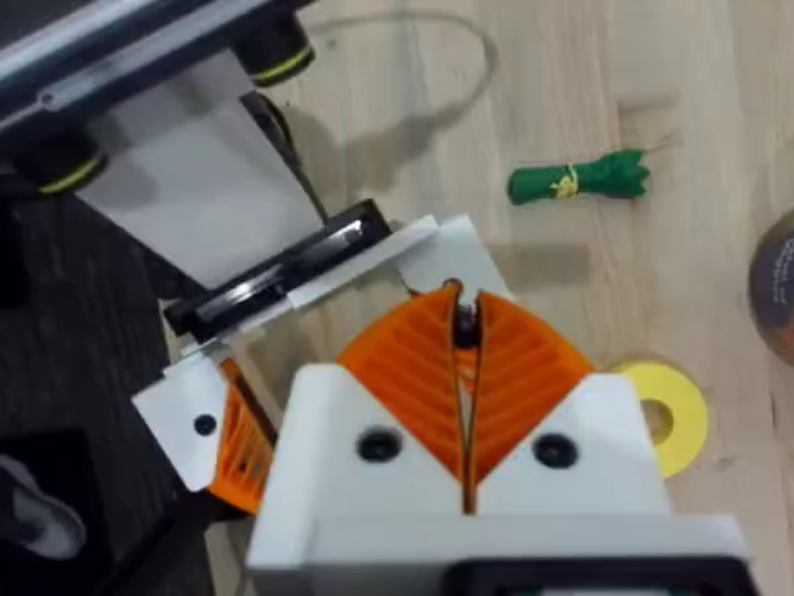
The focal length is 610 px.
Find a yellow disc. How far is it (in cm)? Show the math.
Location: (667, 389)
Edges: (648, 362), (694, 459)
Span in the image = sqrt((694 - 648)**2 + (459 - 362)**2) = 107 px
Actual span ~ 8.2 cm
Distance from the camera = focal length * actual span / span in the image = 610 * 8.2 / 107 = 46.7 cm
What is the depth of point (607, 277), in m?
0.460
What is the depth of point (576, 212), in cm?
45.6
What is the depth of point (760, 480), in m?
0.474
